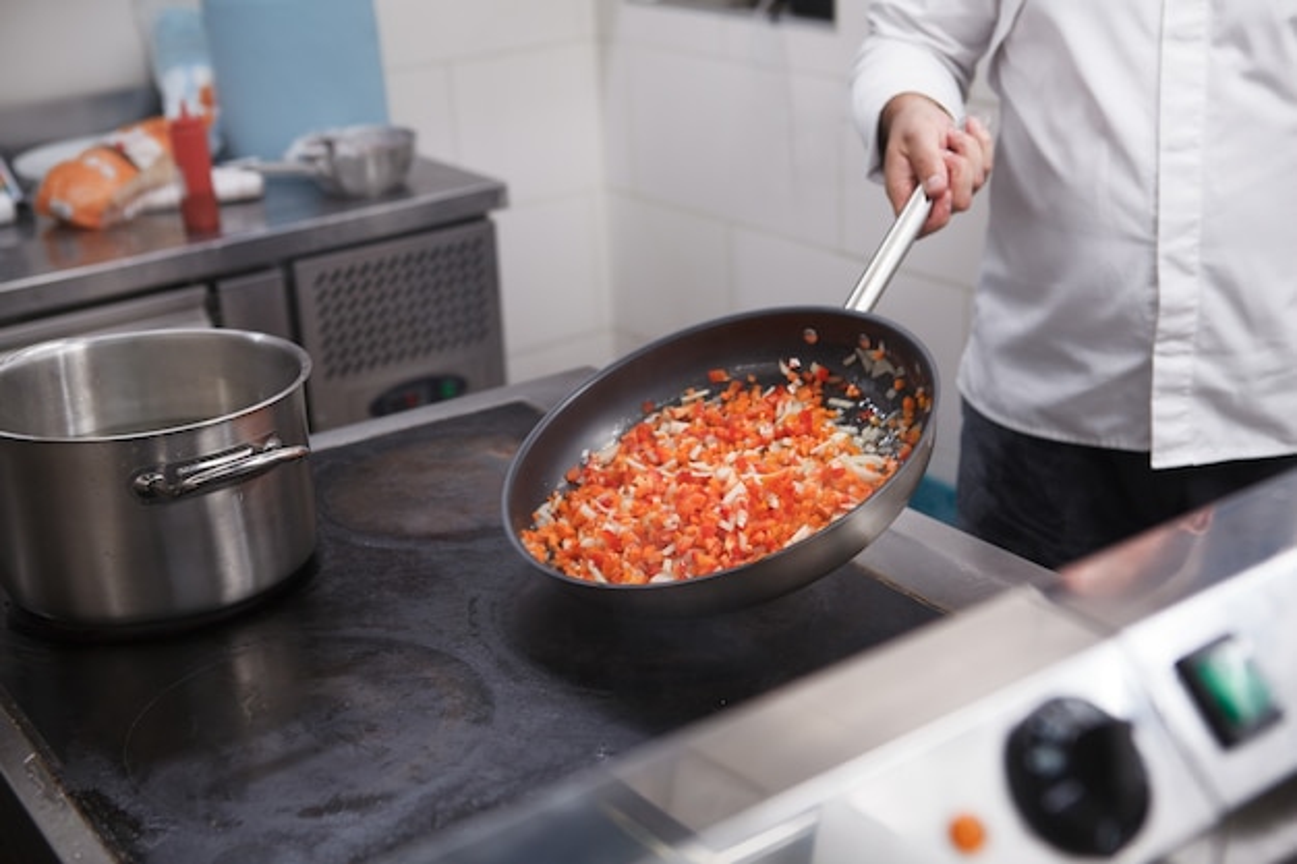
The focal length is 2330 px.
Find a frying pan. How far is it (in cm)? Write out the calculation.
Pixel: (738, 359)
Opposite edges: (519, 550), (908, 334)
Apparent size = sqrt((908 - 519)^2 + (550 - 334)^2) = 445 px
Real size ≈ 34.6 cm
Depth = focal length * real size / apparent size = 2330 * 34.6 / 445 = 181.2 cm
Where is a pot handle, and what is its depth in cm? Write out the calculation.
Pixel: (214, 471)
Opposite edges: (135, 492), (309, 448)
Apparent size = sqrt((309 - 135)^2 + (492 - 448)^2) = 179 px
Real size ≈ 12.7 cm
Depth = focal length * real size / apparent size = 2330 * 12.7 / 179 = 165.3 cm
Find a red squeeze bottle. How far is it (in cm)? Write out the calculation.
Pixel: (195, 173)
Opposite edges: (183, 104), (204, 233)
Apparent size = sqrt((204 - 183)^2 + (233 - 104)^2) = 131 px
Real size ≈ 14.5 cm
Depth = focal length * real size / apparent size = 2330 * 14.5 / 131 = 257.9 cm
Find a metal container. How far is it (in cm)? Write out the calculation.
Pixel: (347, 160)
Opposite edges: (231, 164), (413, 156)
Apparent size = sqrt((413 - 231)^2 + (164 - 156)^2) = 182 px
Real size ≈ 21.1 cm
Depth = focal length * real size / apparent size = 2330 * 21.1 / 182 = 270.1 cm
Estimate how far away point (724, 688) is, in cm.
161.9
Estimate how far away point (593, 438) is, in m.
1.827
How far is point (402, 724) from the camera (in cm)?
160.7
